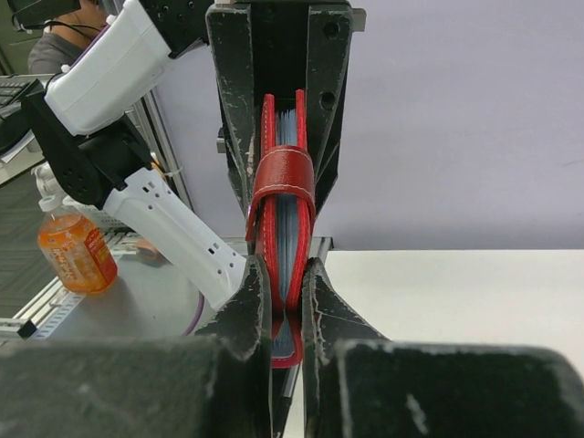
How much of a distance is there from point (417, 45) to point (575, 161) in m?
0.313

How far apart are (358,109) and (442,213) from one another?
0.814 feet

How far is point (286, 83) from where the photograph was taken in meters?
0.209

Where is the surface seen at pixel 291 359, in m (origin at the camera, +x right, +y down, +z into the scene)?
(0.000, 0.045, 0.126)

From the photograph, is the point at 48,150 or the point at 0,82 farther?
the point at 0,82

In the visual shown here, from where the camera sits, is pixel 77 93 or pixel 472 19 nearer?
pixel 77 93

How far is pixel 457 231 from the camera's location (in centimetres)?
73.1

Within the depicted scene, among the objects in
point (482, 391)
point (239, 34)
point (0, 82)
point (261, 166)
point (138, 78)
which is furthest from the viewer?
point (0, 82)

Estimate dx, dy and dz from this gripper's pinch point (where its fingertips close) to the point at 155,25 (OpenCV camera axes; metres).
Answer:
(-0.103, -0.165, 0.149)

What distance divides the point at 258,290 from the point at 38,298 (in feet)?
2.846

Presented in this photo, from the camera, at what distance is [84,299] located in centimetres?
77.3

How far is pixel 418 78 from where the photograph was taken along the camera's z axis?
0.605 metres

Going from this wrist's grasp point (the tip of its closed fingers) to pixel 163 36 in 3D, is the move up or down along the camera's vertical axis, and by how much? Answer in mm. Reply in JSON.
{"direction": "up", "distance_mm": 157}

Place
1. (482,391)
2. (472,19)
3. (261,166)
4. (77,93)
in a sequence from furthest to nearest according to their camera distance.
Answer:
(472,19) → (77,93) → (261,166) → (482,391)

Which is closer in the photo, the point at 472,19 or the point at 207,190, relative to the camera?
the point at 472,19

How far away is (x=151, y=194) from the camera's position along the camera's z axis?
0.452 metres

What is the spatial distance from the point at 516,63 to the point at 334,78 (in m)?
0.501

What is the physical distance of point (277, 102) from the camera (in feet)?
0.697

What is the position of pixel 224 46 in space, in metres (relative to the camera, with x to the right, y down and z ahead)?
(-0.033, -0.083, 0.189)

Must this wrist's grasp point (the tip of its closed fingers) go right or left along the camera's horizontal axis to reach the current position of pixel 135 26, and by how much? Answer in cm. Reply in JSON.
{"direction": "left", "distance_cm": 12.2}

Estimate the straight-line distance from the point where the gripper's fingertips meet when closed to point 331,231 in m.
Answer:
0.656

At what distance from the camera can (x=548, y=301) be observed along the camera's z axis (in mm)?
572

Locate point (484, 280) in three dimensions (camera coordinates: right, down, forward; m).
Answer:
(0.311, 0.099, 0.630)

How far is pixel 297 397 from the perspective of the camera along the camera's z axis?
1.692 ft

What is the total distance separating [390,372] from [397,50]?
25.07 inches

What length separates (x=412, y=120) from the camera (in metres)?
0.643

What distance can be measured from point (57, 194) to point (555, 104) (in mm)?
817
